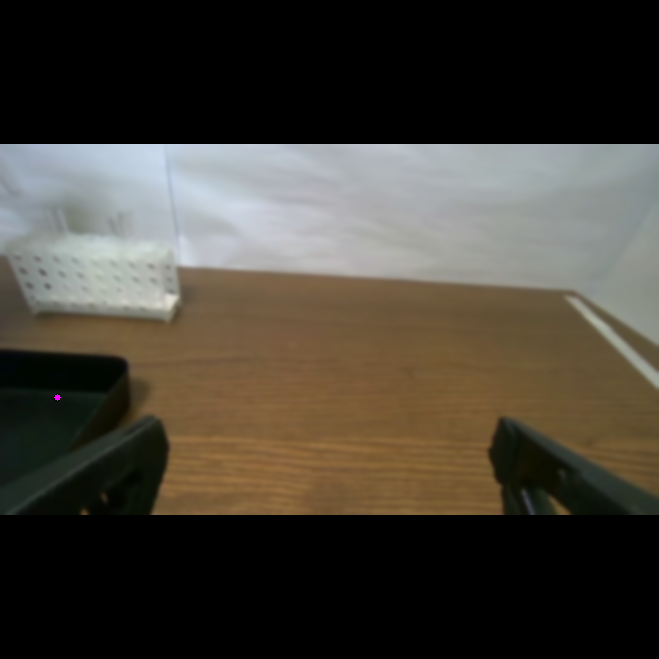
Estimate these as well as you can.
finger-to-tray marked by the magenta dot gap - 35.3 cm
